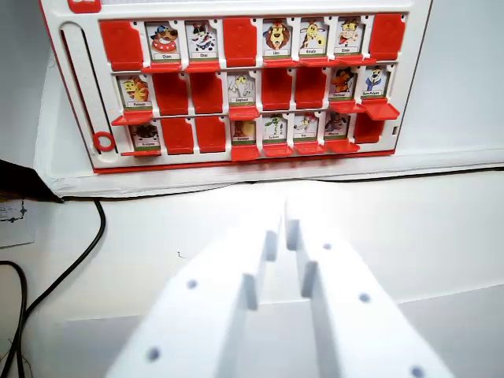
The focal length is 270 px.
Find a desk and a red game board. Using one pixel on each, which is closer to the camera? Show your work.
Desk: at (157, 229), depth ≈ 28.1 cm
Red game board: at (236, 35), depth ≈ 23.0 cm
Depths: 23.0 < 28.1
Answer: red game board
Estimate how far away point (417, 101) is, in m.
0.32
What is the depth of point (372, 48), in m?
0.25
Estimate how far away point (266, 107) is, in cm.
26.0
